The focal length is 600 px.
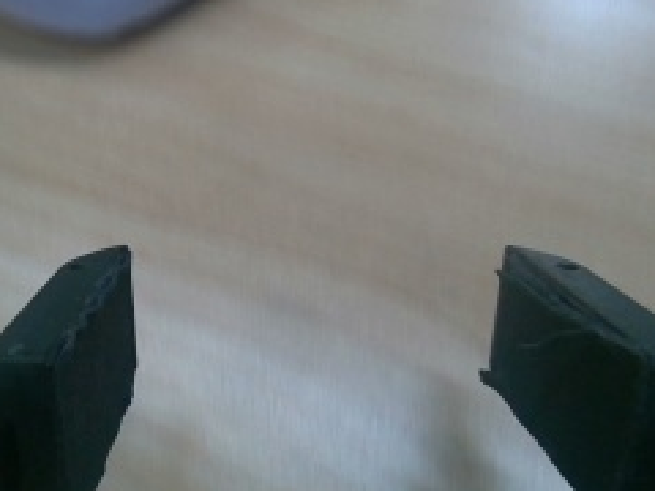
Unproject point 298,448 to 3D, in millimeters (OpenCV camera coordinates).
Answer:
(-6, 41, 120)

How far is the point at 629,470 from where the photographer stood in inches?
2.86

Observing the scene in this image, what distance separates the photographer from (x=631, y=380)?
71 millimetres

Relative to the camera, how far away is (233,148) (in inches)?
6.34

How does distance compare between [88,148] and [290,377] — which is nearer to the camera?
[290,377]

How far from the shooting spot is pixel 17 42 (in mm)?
184

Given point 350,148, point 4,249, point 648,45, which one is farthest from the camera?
point 648,45

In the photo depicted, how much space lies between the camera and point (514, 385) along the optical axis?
0.09m

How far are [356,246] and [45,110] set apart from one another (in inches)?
3.97

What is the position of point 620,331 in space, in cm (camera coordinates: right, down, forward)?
(3.5, 1.0, 7.5)

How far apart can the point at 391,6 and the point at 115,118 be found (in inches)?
3.74

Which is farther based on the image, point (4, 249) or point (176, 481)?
point (4, 249)

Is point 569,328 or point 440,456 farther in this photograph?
point 440,456

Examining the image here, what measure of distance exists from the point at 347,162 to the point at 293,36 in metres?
0.05

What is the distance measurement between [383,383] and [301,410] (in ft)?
0.06

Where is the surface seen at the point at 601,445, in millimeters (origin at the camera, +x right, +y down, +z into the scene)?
(33, 25, 76)

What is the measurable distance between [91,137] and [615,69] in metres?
0.15

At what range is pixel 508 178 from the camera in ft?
0.52

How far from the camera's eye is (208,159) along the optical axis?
15.9 cm

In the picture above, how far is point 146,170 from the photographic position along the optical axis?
0.16 meters

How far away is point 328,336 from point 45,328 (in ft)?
0.24

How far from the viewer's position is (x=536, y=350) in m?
0.09

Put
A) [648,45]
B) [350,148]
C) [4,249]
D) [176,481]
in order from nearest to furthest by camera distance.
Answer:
1. [176,481]
2. [4,249]
3. [350,148]
4. [648,45]
